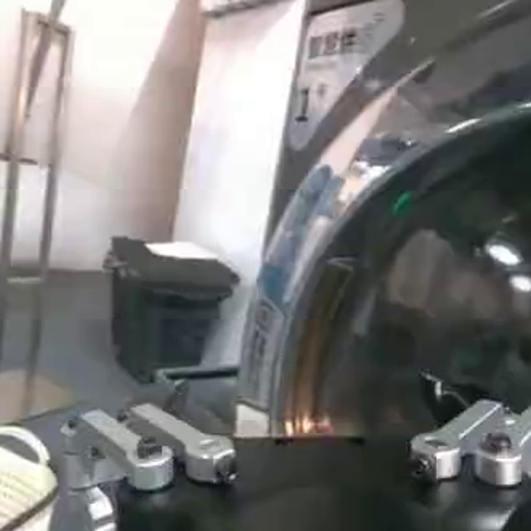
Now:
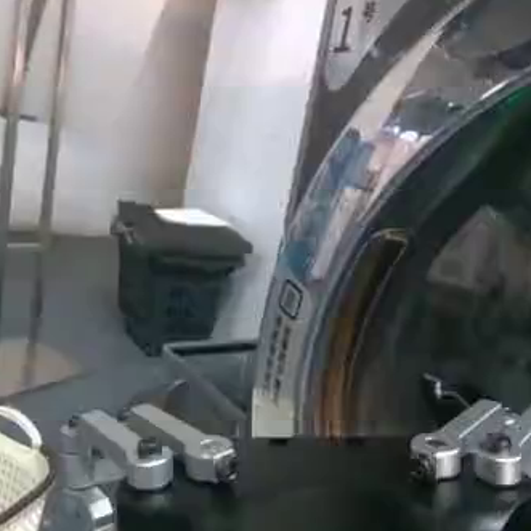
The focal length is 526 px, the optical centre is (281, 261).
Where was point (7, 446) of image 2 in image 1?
[15, 463]
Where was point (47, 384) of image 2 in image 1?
[45, 411]
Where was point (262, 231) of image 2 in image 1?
[247, 262]
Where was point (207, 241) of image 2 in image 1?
[197, 273]
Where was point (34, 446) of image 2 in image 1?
[41, 462]
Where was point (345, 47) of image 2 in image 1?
[305, 117]
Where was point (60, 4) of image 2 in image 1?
[59, 58]
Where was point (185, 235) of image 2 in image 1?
[175, 267]
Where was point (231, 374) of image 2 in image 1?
[221, 399]
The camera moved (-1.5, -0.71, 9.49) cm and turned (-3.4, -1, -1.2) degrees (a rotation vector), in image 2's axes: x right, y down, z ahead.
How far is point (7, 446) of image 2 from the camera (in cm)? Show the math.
Match in image 1: (15, 463)
Lens distortion: small
Without the rotation = (15, 463) rotated by (3.4, 1, 1.2) degrees = (28, 421)
Shift in y = 421 - 446 = -25 px
Pixels from centre = 421 - 261 = 160 px
Depth = (focal length · move down - pixels from centre · move ahead) / shift = (526 · (-0.71) - 160 · 9.49) / (-25) = (-373.46 - 1518.4) / (-25) = -1891.86 / (-25) = 75.7 cm
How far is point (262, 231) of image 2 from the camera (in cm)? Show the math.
Match in image 1: (247, 262)
Lens distortion: small
Without the rotation = (247, 262) rotated by (3.4, 1, 1.2) degrees = (256, 230)
Shift in x = 256 - 262 = -6 px, too small to triangulate
Depth ≈ 174.3 cm
